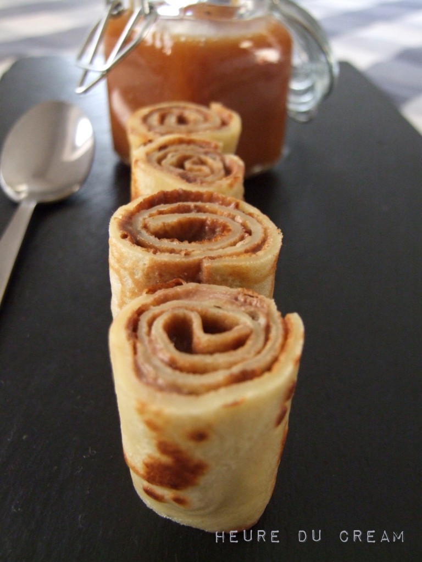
Which object has the greater depth, the caramel sauce in jar or the spot at pixel (0,364)?
Answer: the caramel sauce in jar
does the rolled crepe located at (205,399) exceed 8 centimeters in distance from the camera
Answer: yes
How far away does the spot at pixel (315,75) sit from the point where this was shot?
Answer: 37.8 centimeters
I want to know how far the rolled crepe located at (205,399) is from the caramel sauce in jar located at (207,74).
Answer: 16.2 centimeters
